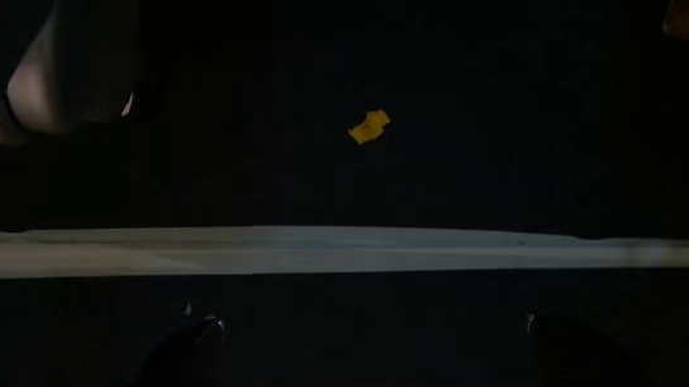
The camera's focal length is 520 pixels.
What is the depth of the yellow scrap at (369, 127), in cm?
53.2
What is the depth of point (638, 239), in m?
0.664
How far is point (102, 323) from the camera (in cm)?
58.5
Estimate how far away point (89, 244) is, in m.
0.551
